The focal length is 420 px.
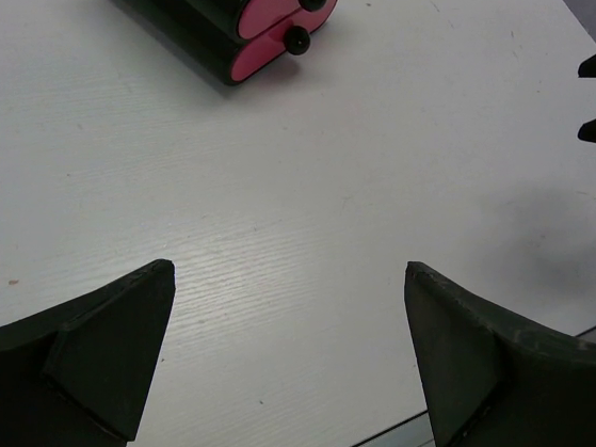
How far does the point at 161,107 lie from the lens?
42.3 cm

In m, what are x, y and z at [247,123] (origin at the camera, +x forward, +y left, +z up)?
(0.440, 0.052, 0.105)

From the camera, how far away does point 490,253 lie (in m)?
0.447

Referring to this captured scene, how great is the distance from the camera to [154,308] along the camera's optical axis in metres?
0.132

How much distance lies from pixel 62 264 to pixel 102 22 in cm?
27.2

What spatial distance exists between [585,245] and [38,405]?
1.846 ft

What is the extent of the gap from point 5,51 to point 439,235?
472 millimetres

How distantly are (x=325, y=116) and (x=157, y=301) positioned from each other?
372 millimetres

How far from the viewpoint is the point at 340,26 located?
0.536 m

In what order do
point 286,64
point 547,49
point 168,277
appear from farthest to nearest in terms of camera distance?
point 547,49 → point 286,64 → point 168,277

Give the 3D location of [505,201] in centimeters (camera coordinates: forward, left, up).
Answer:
(48.3, -24.3, 2.6)

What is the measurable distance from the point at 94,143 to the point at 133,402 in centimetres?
33.3

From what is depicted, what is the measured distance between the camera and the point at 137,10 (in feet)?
1.509

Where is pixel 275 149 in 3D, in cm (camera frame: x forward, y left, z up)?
(43.5, 2.3, 7.6)

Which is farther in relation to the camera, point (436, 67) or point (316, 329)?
point (436, 67)

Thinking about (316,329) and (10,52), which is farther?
(10,52)

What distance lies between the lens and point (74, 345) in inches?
3.43

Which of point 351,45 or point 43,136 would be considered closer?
point 43,136

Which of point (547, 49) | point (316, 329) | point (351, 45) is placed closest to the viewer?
point (316, 329)

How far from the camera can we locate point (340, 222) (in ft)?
1.372

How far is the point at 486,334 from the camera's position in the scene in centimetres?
8.1

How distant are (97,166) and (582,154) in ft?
1.935

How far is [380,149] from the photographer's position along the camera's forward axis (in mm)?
468
